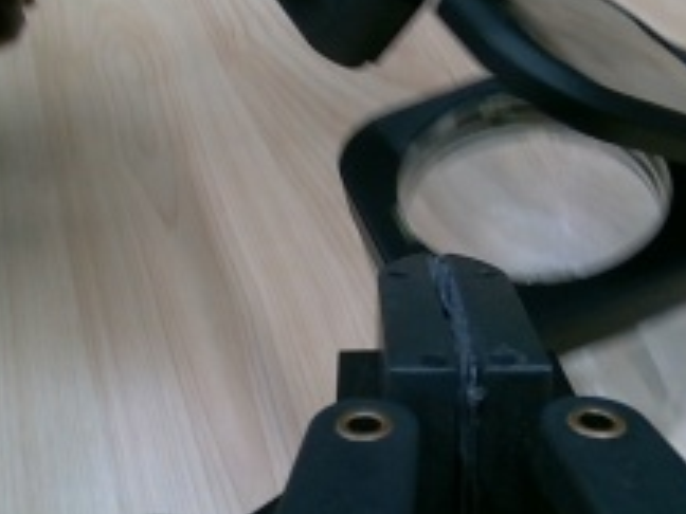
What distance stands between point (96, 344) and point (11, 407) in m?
0.03

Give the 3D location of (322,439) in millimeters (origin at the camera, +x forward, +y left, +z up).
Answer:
(69, 2, -18)

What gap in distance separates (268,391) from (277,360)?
0.01 metres

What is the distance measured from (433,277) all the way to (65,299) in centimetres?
19.4

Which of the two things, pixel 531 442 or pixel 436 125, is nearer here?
pixel 531 442

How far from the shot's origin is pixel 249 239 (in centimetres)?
26.4

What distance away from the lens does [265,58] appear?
34.2 centimetres

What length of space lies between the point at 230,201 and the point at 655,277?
0.19 metres

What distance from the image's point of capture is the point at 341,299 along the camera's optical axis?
0.778 feet

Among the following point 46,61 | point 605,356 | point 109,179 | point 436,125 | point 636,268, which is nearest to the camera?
point 636,268

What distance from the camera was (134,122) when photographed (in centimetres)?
32.7

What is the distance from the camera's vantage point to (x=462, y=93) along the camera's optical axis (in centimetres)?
16.8

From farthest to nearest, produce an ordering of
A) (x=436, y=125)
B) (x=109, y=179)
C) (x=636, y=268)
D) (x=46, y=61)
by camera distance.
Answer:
(x=46, y=61), (x=109, y=179), (x=436, y=125), (x=636, y=268)

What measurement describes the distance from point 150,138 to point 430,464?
268mm

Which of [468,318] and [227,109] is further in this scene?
[227,109]

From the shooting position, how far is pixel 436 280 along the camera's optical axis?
106 millimetres

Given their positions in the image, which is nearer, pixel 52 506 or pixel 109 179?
pixel 52 506

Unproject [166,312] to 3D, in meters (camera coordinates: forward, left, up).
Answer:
(0.248, 0.062, -0.020)

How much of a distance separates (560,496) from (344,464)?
0.02 m

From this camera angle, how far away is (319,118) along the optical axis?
303 millimetres

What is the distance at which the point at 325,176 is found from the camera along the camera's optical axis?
27.8cm

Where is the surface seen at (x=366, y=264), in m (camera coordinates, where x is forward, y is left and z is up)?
(0.246, -0.009, -0.003)

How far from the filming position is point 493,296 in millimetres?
93
